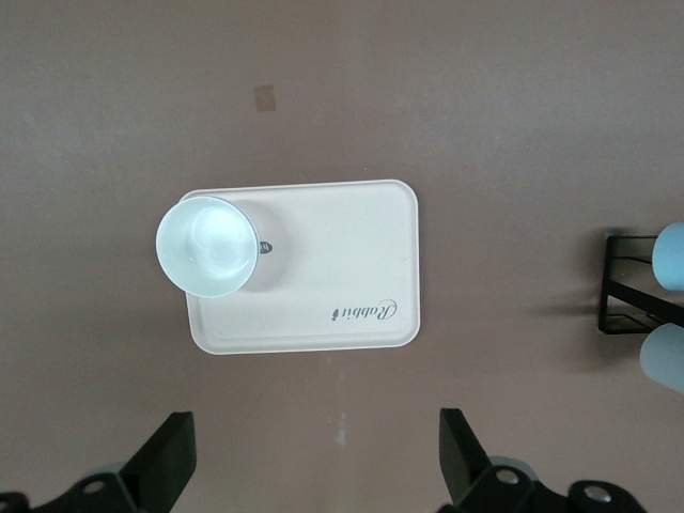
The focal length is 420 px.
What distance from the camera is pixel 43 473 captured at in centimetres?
61.4

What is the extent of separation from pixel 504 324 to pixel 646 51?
367 millimetres

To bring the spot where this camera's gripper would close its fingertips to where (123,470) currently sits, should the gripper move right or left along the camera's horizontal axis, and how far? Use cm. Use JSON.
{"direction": "left", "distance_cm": 5.1}

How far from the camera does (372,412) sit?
0.585m

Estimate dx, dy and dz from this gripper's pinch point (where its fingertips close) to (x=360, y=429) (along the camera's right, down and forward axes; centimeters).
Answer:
(3.2, 17.8, 42.6)

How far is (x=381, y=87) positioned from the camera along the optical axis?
0.497m

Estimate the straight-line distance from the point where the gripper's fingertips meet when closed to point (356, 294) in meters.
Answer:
0.386

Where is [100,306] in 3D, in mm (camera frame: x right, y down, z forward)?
(-332, 61, 559)

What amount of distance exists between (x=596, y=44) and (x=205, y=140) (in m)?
0.483

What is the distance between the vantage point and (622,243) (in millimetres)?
529

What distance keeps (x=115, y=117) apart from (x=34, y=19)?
13.7 centimetres

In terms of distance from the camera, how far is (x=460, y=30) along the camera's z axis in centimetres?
48.3

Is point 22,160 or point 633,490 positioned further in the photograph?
point 633,490

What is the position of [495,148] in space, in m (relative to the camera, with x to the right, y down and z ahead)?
(0.185, -0.140, 0.510)

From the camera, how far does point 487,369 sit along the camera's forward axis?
570 mm

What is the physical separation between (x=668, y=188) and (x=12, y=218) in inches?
33.22

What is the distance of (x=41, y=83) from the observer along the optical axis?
503mm

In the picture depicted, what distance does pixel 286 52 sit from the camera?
49.1cm

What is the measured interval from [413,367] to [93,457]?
48.9cm

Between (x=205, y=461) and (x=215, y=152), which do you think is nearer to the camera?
(x=215, y=152)

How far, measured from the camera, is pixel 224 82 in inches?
19.65

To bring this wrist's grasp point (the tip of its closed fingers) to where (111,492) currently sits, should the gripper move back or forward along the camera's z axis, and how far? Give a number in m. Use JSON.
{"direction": "back", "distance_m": 0.063}

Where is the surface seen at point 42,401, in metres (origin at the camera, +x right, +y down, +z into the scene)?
(-0.435, 0.201, 0.590)

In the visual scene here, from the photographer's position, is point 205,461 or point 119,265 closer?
point 119,265

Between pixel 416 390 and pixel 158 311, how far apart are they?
0.370 meters
